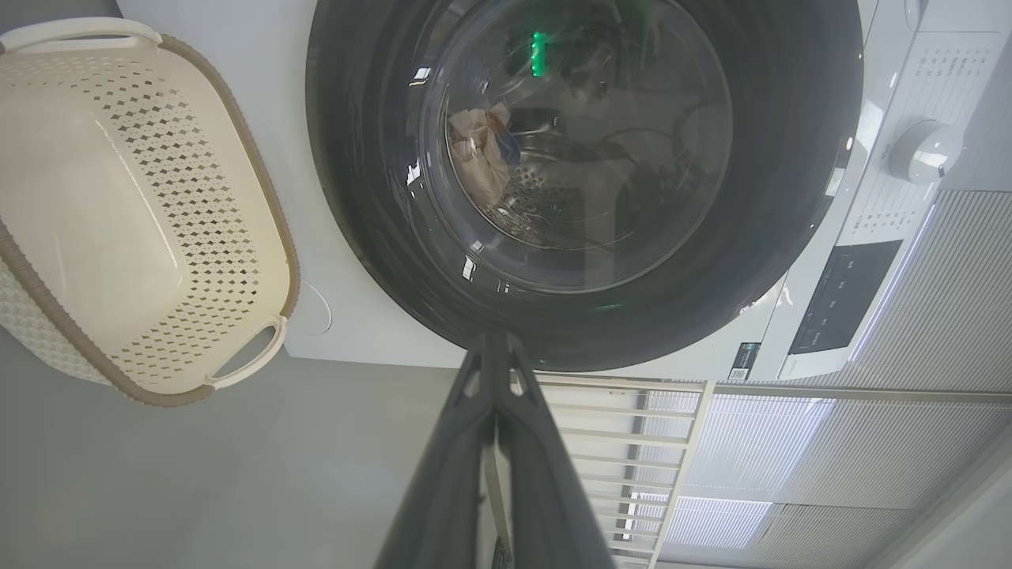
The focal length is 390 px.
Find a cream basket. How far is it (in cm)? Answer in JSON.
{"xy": [149, 267], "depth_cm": 40.9}
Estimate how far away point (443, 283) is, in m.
0.419
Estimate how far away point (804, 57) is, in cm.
27.1
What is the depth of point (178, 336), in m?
0.388
